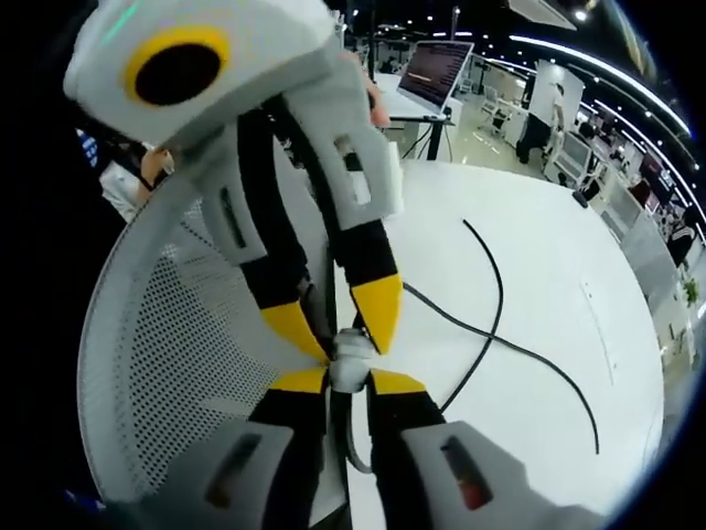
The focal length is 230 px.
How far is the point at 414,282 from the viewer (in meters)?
0.354

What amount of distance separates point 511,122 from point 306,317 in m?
5.009

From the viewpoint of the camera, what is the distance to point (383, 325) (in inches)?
3.82

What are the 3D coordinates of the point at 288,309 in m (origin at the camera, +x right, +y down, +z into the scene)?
(-0.028, 0.018, 0.097)

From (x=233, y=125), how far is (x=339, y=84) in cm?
4.3

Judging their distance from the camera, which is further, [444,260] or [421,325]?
[444,260]

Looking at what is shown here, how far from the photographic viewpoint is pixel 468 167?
0.618 metres

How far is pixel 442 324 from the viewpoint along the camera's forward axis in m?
0.311

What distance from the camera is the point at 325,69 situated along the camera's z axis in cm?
5.7

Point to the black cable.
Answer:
(492, 336)

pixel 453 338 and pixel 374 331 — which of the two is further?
pixel 453 338

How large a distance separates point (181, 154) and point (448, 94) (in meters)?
0.636

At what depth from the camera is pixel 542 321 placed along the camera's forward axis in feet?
1.009

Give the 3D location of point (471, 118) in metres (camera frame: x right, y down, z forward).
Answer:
(2.499, -3.138, 3.695)

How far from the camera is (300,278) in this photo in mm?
104

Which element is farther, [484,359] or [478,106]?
[478,106]

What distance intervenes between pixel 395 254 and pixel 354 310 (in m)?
0.125

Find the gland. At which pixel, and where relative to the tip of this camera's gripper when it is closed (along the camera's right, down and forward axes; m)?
(350, 356), offset (-0.005, -0.020, -0.022)

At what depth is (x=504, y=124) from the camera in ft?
10.391
